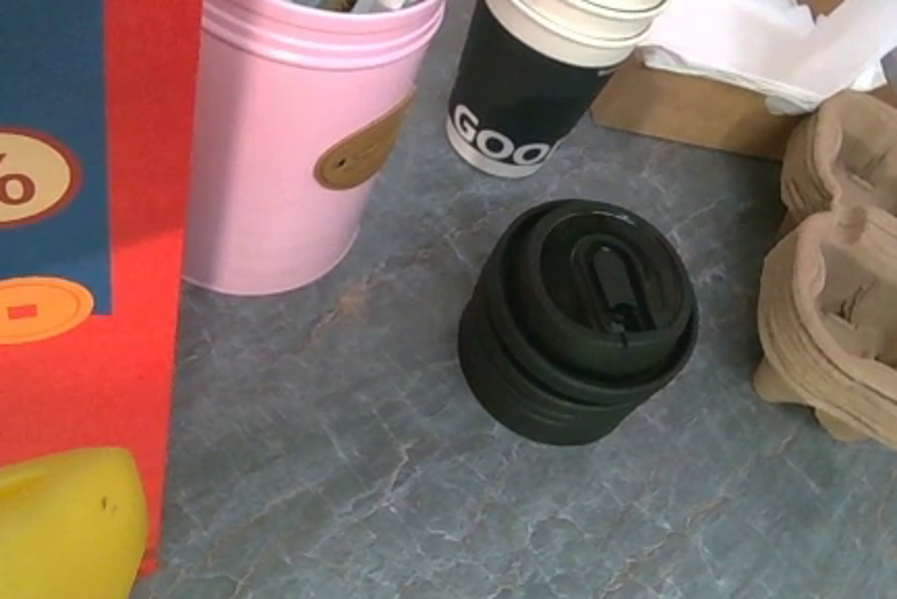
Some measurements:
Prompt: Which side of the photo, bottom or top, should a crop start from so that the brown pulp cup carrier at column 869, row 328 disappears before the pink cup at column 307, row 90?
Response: bottom

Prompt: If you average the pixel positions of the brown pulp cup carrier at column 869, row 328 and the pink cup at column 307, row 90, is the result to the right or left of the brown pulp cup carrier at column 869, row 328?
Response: left

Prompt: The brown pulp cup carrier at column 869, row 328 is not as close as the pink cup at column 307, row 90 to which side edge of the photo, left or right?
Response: left

